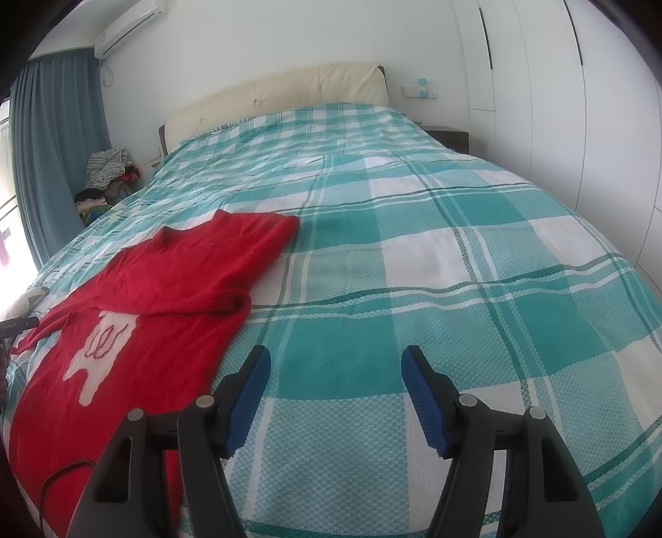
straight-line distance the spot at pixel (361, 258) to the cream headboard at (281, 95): 155.8 cm
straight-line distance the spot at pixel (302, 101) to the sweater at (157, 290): 150.9 cm
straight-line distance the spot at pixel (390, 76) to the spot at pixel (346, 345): 185.7 cm
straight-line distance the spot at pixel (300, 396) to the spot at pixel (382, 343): 6.1 cm
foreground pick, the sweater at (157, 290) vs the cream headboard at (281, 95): the sweater
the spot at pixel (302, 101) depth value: 125.1 cm
